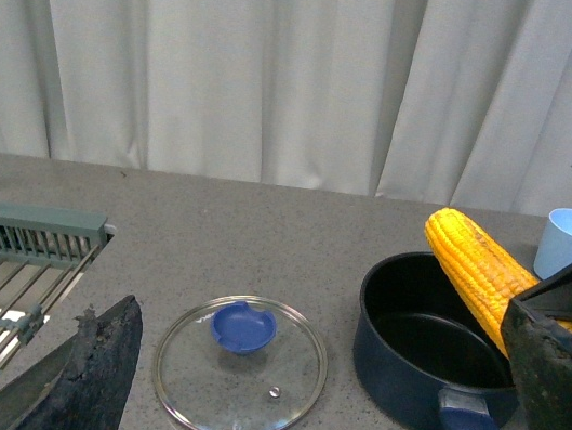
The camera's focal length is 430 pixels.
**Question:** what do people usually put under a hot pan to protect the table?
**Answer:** A trivet

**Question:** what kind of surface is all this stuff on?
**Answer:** A speckled grey-brown tabletop

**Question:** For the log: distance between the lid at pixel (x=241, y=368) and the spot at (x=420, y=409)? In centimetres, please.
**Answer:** around 16.5 centimetres

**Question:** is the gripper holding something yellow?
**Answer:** Yes, it has a yellow corn cob in its grip.

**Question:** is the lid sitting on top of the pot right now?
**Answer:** No, the lid is lying on the table beside the pot.

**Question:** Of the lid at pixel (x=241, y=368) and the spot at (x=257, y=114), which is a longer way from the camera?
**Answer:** the spot at (x=257, y=114)

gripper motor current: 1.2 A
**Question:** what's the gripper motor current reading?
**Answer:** 1.2 A

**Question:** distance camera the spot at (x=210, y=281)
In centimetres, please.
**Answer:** around 51.8 centimetres

